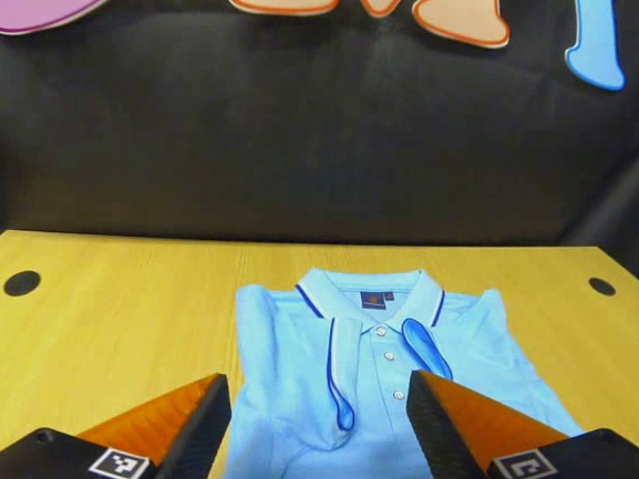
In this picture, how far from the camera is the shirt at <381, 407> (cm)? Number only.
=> 24.1
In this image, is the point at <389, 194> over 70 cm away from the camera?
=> no
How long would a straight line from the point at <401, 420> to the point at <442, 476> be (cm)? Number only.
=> 15.7
